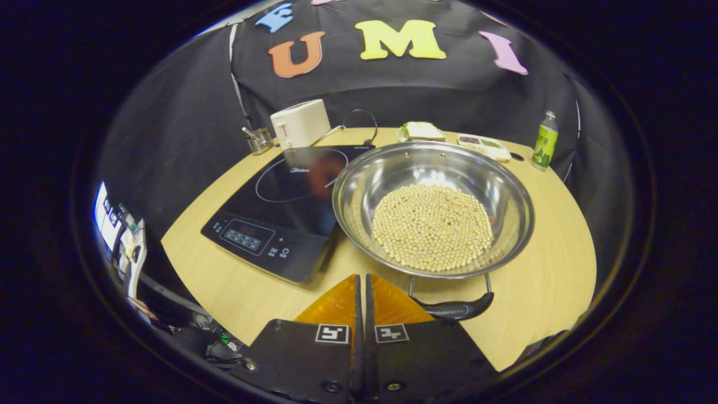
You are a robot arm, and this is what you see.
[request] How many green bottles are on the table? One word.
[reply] One
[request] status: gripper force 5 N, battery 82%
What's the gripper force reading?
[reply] The gripper force is 5 N.
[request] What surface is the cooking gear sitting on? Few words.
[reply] A light wooden table
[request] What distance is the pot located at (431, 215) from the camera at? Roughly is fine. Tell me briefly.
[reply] Roughly 26 centimetres from the viewpoint.
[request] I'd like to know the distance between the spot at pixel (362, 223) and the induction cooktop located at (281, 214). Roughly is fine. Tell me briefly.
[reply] Somewhere around 12 centimetres.
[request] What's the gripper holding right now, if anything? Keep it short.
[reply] Nothing, the jaws are empty
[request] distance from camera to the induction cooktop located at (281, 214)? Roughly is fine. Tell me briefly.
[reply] 26 centimetres or so.
